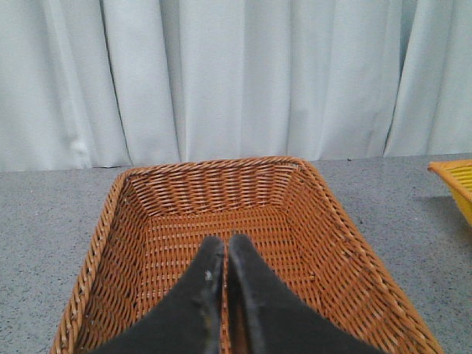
Query: If the hand keeps moving straight where it points, how far until the fingertips are level with the brown basket at (161,210) (millimetres)? No need to be exact. Return JSON.
Result: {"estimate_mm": 341}
Query: Relative to my gripper, is the brown basket at (161,210) on the left or the right? Return JSON.
Result: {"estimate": "left"}
